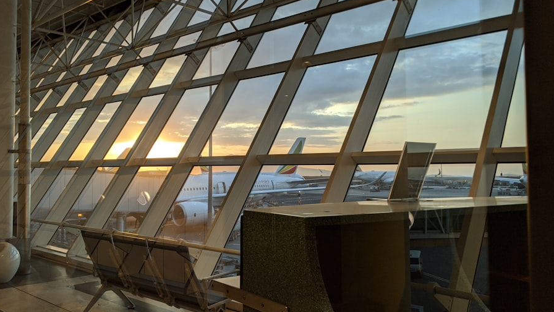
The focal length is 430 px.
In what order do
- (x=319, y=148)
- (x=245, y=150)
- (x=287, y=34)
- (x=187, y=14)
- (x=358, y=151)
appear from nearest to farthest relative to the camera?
(x=358, y=151)
(x=319, y=148)
(x=245, y=150)
(x=287, y=34)
(x=187, y=14)

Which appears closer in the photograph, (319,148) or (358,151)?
(358,151)

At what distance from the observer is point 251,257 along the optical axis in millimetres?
1166

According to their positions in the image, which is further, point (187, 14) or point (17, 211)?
point (187, 14)

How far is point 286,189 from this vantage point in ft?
7.77

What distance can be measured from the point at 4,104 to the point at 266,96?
2.39 meters

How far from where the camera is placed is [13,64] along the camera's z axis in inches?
158

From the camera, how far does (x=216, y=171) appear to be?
3.67m

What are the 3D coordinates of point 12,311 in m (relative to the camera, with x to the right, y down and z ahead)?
(-2.07, 1.21, 3.32)

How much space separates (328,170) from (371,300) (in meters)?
1.33

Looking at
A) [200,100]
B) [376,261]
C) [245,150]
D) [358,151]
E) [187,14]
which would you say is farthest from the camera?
[187,14]

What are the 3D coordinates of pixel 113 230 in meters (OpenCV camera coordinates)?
(-1.45, 0.66, 3.78)

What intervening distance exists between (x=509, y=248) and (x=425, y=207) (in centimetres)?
26

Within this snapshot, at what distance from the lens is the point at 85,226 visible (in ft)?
12.5

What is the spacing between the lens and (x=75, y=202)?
3722mm

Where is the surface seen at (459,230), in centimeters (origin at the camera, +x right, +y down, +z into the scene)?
(29, 12, 69)

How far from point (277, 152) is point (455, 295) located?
2242mm

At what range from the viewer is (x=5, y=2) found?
4.23m

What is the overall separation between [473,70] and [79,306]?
3643mm

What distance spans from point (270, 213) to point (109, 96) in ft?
13.8

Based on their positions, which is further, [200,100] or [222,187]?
[200,100]

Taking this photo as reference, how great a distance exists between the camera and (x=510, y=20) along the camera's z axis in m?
0.58

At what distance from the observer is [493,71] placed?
59cm
